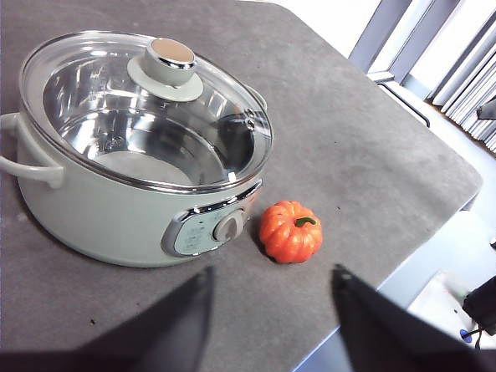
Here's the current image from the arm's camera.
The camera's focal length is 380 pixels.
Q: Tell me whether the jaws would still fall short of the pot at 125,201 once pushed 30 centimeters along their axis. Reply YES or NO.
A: NO
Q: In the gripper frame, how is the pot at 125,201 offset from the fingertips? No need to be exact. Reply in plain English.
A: Using the gripper's own axes, the move from the fingertips to the pot at 125,201 is 0.12 meters to the left, 0.04 meters down and 0.18 meters forward.
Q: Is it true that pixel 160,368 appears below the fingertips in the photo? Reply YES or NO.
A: YES.
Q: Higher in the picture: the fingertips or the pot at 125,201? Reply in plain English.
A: In the picture, the pot at 125,201 appears higher than the fingertips.
